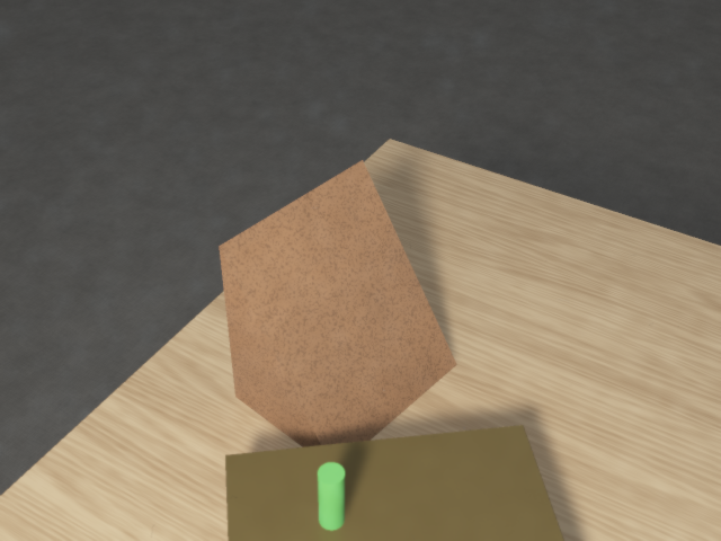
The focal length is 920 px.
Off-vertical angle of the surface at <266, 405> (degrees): 0
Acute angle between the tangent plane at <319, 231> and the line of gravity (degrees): 35
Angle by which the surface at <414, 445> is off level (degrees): 0
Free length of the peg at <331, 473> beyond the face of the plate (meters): 0.028
